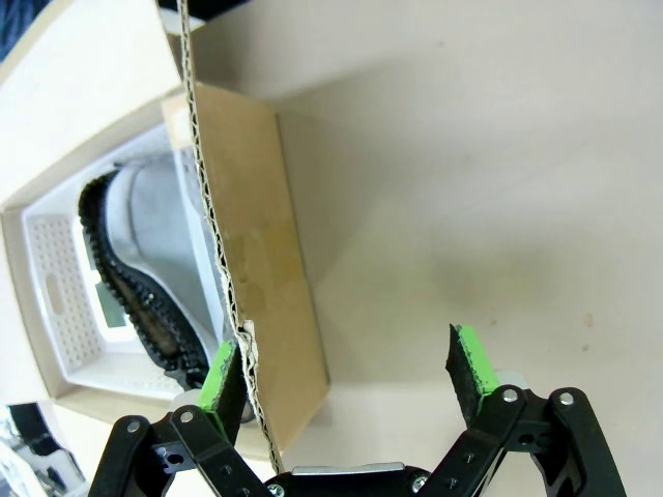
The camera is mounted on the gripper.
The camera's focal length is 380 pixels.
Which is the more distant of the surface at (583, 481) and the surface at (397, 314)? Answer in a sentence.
Comparing how far the surface at (583, 481) and the surface at (397, 314) are from the camera, the farther is the surface at (397, 314).

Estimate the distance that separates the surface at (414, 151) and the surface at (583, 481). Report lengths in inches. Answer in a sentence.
Between the surface at (414, 151) and the surface at (583, 481), the distance is 9.3 inches.

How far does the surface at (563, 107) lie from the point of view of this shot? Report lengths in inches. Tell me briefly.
The camera depth at the surface at (563, 107) is 8.4 inches.

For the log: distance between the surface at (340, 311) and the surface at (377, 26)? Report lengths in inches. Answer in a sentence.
The vector from the surface at (340, 311) to the surface at (377, 26) has a length of 9.0 inches.

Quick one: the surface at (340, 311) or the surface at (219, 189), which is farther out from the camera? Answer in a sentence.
When the surface at (219, 189) and the surface at (340, 311) are compared by camera distance, the farther is the surface at (340, 311).

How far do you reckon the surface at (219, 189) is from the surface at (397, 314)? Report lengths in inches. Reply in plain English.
Straight-line distance, the surface at (219, 189) to the surface at (397, 314): 6.6 inches.

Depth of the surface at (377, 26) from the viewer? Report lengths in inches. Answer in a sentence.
The photo places the surface at (377, 26) at a depth of 9.8 inches.

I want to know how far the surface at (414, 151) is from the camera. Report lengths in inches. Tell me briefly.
The surface at (414, 151) is at a depth of 10.2 inches.

